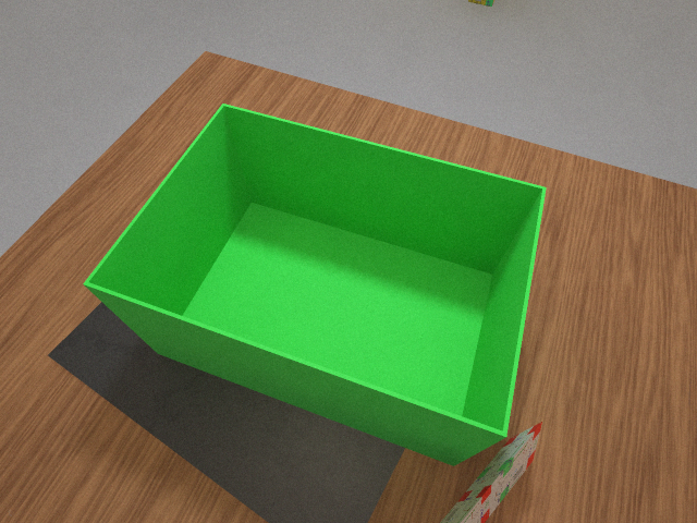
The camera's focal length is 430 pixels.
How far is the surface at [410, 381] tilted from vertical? ~90 degrees
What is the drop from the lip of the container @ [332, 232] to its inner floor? ~12 centimetres
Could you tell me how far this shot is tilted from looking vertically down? ~31 degrees
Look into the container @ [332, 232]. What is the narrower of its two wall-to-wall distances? ~17 centimetres
